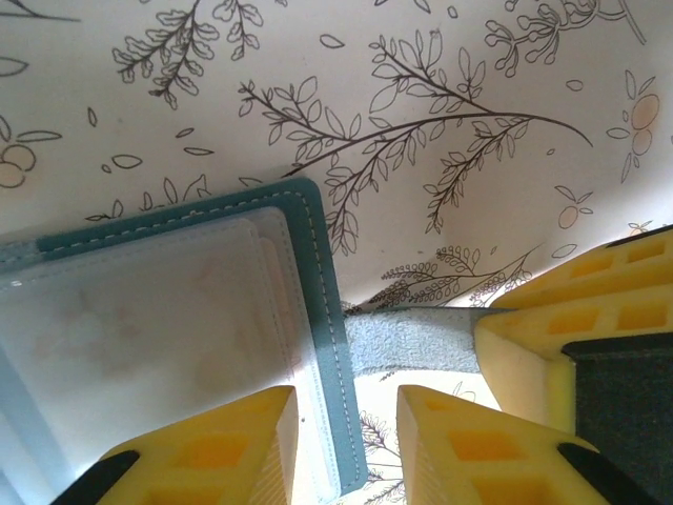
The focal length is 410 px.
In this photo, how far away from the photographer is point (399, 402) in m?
0.089

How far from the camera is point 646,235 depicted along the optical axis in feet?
0.343

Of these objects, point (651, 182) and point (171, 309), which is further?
point (651, 182)

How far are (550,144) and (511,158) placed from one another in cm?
1.5

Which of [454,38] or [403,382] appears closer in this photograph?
[454,38]

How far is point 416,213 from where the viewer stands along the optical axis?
0.371ft

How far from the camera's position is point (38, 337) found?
8.6cm

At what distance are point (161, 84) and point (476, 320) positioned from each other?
0.318 feet

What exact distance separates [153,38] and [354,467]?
133mm

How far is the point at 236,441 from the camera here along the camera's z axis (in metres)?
0.070

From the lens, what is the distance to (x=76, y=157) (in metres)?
0.079

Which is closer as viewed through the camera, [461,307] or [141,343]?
[141,343]

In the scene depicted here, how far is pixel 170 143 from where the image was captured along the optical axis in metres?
0.084

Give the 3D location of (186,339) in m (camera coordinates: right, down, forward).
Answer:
(-0.037, 0.021, 0.098)

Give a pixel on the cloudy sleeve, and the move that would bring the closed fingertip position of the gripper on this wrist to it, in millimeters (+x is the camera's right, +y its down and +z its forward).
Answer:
(137,316), offset (-48, -20, -2)

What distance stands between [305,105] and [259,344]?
60 millimetres

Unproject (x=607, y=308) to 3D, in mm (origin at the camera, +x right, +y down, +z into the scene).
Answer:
(53, 11, 81)

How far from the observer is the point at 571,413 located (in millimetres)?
73
